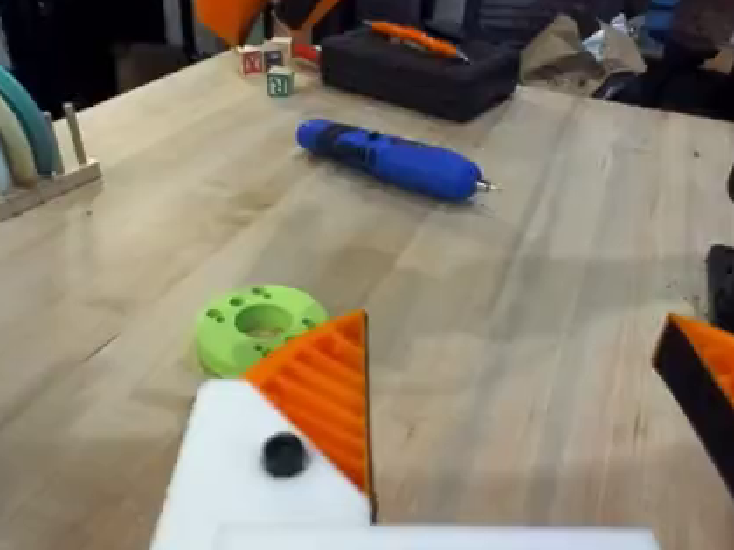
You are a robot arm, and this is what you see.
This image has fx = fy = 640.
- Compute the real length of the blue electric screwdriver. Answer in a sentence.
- Along its longest axis, the blue electric screwdriver measures 216 mm.
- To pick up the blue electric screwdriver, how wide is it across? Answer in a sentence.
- The width of the blue electric screwdriver is 44 mm.
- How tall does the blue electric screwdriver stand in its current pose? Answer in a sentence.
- The blue electric screwdriver stands 41 mm high.
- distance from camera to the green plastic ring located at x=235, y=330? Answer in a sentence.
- Relative to the camera, the green plastic ring located at x=235, y=330 sits at a depth of 408 mm.
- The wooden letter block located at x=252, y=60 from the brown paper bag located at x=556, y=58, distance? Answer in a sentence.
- The wooden letter block located at x=252, y=60 and the brown paper bag located at x=556, y=58 sit about 920 mm from each other.
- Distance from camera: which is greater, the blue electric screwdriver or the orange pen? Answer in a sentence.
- Of the blue electric screwdriver and the orange pen, the more remote from the camera is the orange pen.
